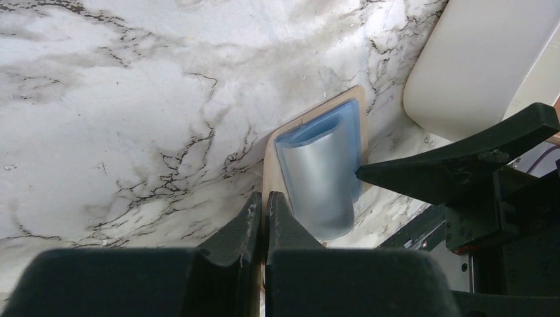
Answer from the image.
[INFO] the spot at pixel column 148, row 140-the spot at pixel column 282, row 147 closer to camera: The spot at pixel column 148, row 140.
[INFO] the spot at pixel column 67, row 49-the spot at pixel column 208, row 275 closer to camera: The spot at pixel column 208, row 275.
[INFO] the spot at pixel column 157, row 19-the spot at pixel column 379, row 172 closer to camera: The spot at pixel column 157, row 19.
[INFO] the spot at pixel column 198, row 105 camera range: 14.7 centimeters.
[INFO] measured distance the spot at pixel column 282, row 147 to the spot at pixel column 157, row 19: 9.6 centimeters.
